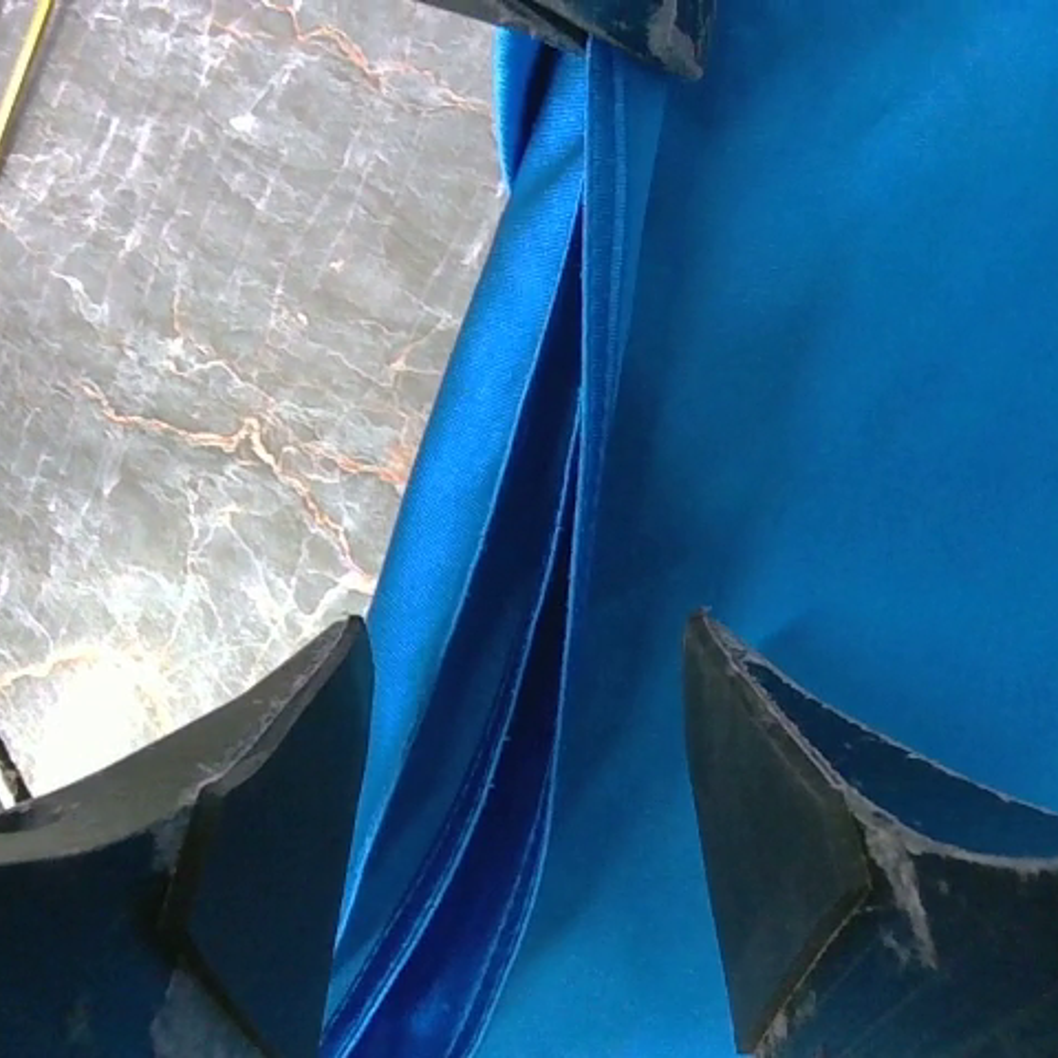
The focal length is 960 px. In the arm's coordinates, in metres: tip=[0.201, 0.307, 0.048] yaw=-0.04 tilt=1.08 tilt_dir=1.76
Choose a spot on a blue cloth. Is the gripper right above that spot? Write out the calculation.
Blue cloth: at (964, 369)
Going straight down, the gripper lands at: (586, 643)
Gap right in the image ≈ 0.067 m
Gap up in the image ≈ 0.046 m
Image right, in the arm's axes = (cos(yaw), sin(yaw)) = (cos(-0.04), sin(-0.04)) = (0.999, -0.040)
Image up, in the arm's axes = (-sin(yaw), cos(yaw)) = (0.040, 0.999)
Move = gap right · image right + gap up · image up = 0.067 · (0.999, -0.040) + 0.046 · (0.040, 0.999) = (0.069, 0.043) m
Goal = tip + move = (0.201, 0.307) + (0.069, 0.043) = (0.270, 0.350) m
Length of the move = √(0.069² + 0.043²) = 0.081 m
Lined up (within 0.02 m)? 0.081 ≥ 0.02, so no
